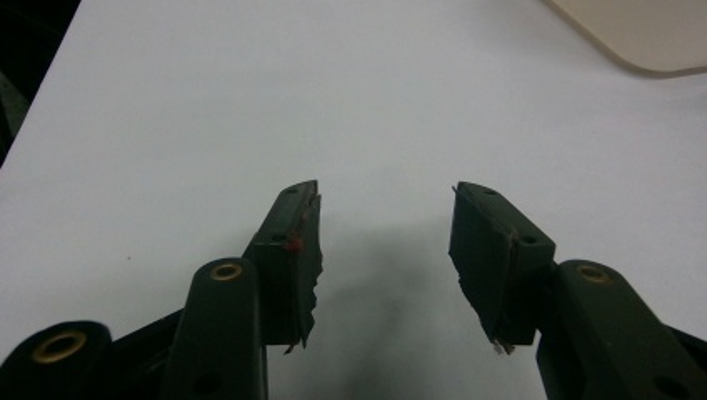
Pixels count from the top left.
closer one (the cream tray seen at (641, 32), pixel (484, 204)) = pixel (484, 204)
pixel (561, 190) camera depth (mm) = 150
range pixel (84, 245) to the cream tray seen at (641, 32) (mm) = 323
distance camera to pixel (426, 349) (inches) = 4.5
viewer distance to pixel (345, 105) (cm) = 18.1
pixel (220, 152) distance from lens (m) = 0.161
